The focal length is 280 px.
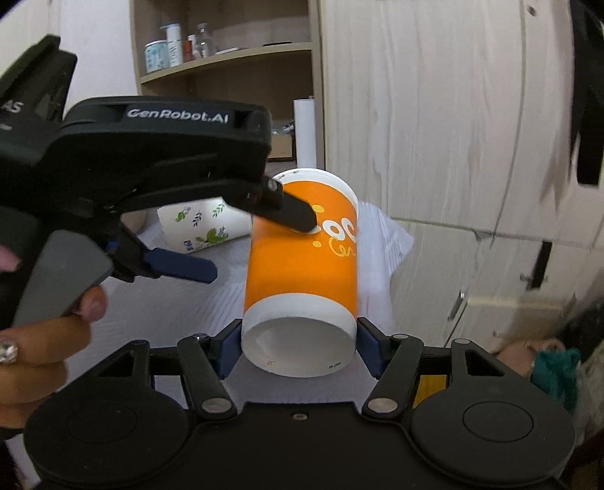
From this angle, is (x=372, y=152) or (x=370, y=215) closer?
(x=370, y=215)

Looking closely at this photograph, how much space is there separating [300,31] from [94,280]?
85.4 cm

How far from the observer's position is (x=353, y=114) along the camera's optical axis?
0.455 metres

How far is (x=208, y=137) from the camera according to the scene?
3.04 inches

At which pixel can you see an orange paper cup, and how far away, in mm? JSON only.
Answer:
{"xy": [302, 259], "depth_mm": 124}

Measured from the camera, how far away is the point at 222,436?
4.7 centimetres

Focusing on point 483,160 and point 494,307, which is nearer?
point 483,160

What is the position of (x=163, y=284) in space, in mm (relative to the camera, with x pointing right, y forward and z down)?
(-124, 234, 21)

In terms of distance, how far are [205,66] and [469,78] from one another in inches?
23.08

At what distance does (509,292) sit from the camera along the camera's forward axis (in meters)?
0.595

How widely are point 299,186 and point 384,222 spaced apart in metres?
0.185

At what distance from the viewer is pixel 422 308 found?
2.263 feet

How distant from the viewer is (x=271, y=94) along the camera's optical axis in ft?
2.490

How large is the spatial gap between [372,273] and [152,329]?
0.186 metres

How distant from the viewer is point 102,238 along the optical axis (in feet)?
0.349

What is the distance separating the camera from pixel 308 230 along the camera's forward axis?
131mm

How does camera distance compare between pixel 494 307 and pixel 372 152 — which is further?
pixel 494 307

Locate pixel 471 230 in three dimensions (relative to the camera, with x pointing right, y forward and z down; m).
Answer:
(0.371, 0.526, -0.067)
